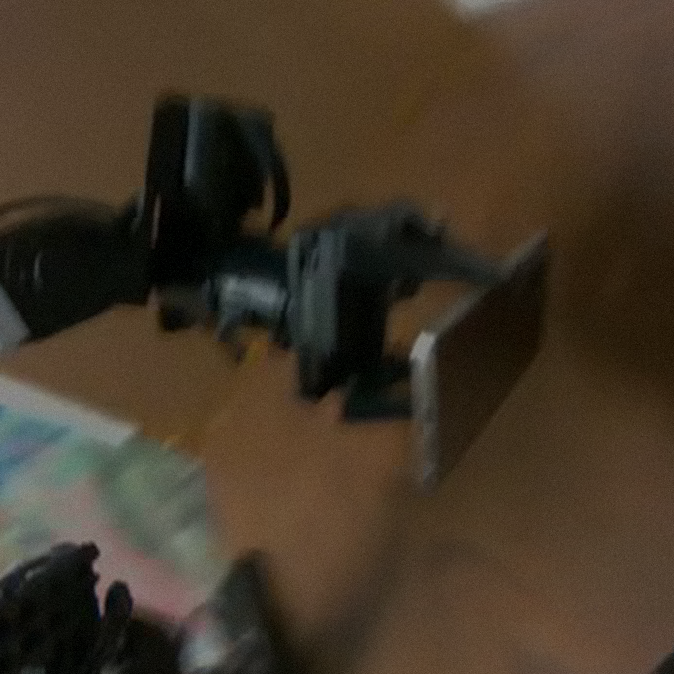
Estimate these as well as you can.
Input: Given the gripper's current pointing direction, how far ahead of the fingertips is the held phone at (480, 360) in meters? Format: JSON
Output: {"value_m": 0.196}
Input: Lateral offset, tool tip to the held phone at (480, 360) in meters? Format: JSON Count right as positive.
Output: {"right_m": 0.043}
